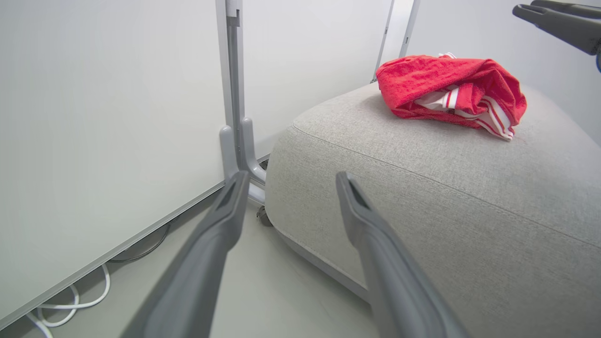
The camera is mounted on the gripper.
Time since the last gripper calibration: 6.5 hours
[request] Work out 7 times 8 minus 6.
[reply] 50
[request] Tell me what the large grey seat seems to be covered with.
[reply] Woven fabric
[request] nearer the camera? the white wall panel near (94, 117) or pixel (455, 226)
[reply] That's pixel (455, 226).
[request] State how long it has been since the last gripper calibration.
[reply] 6.5 hours
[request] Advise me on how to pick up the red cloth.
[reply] Pinch a raised fold of the cloth from above and lift it slowly so that it doesn't snag or drag.
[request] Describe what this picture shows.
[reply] A crumpled red cloth with white stripes lies on a grey upholstered seat beside white panels, with two grey gripper fingers in the foreground.
